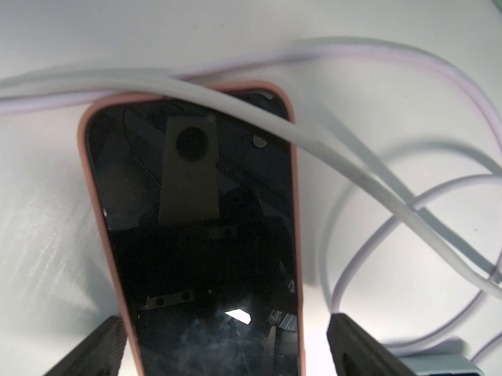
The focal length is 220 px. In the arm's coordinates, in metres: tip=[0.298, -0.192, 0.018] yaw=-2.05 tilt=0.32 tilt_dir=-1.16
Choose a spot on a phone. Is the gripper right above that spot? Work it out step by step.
Phone: at (199, 320)
Where the gripper would land: (226, 314)
Gap right in the picture: about -0.012 m
Gap up in the picture: about -0.002 m
Picture right, in the arm's axes = (cos(yaw), sin(yaw)) = (cos(-2.05), sin(-2.05)) = (-0.461, -0.887)
Picture up, in the arm's axes = (-sin(yaw), cos(yaw)) = (0.887, -0.461)
Move = gap right * picture right + gap up * picture up = -0.012 * (-0.461, -0.887) + (-0.002) * (0.887, -0.461) = (0.004, 0.012) m
New position = tip + move = (0.298, -0.192) + (0.004, 0.012) = (0.302, -0.180) m
Distance to move = sqrt(0.004^2 + 0.012^2) = 0.013 m
Lined up (within 0.02 m)? 0.013 < 0.02, so yes
